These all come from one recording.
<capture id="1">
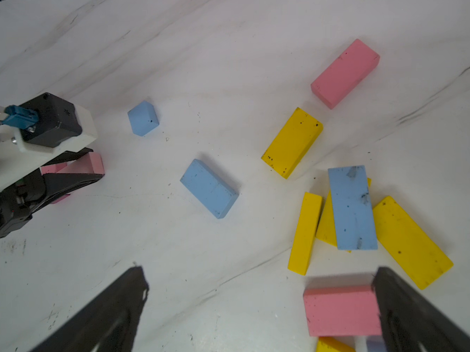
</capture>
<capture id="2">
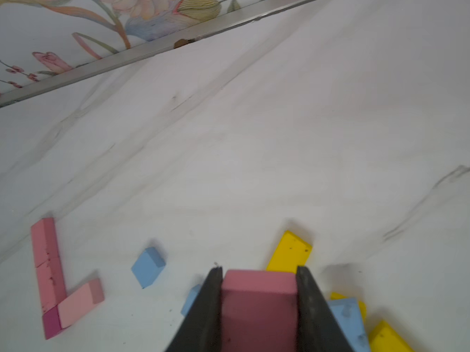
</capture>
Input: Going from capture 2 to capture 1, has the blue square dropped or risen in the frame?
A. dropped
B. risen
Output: B.
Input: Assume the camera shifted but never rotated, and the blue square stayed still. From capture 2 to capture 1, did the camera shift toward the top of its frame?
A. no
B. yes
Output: A.
